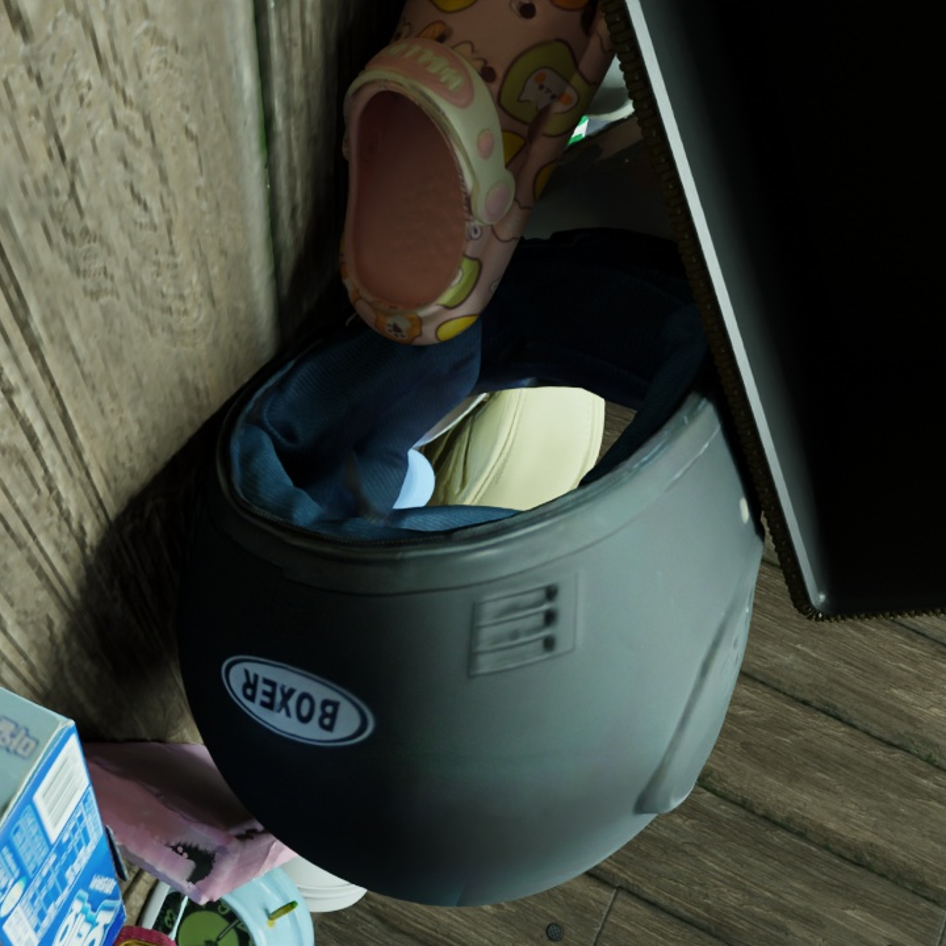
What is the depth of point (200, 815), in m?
0.584
